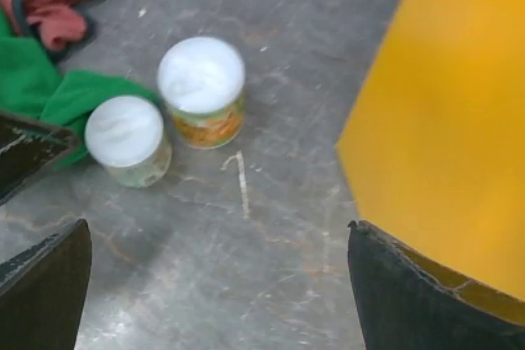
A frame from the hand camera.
**Lateral offset direction of the white-lidded small can at 200,78 relative to the TCP: left or right?**
left

**Could you estimate how far the white-lidded small can at 200,78 is from the camera (centimetres)? Leave out the unit.**
43.1

